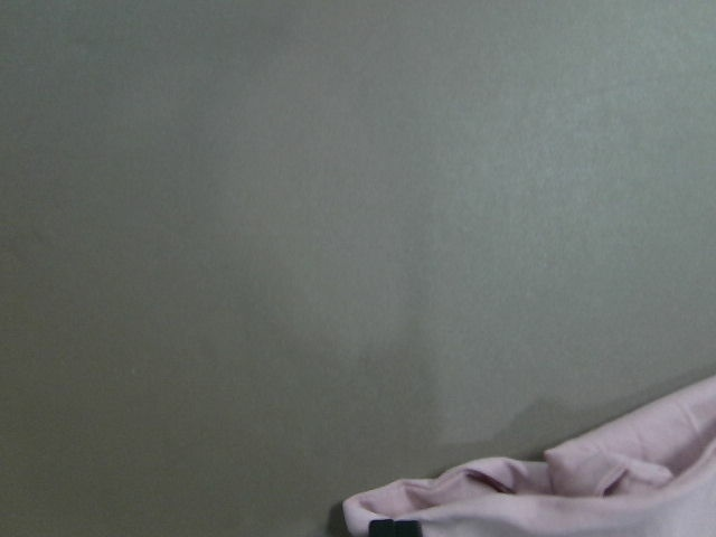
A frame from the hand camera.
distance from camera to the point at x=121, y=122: 0.18 m
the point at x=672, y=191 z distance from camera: 0.21 m
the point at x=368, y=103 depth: 0.19 m
